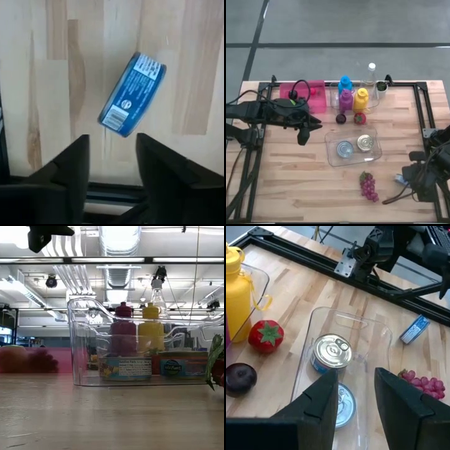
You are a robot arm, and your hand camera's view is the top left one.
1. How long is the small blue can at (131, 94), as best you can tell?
Approx. 3 inches.
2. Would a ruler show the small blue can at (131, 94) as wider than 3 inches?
Nope.
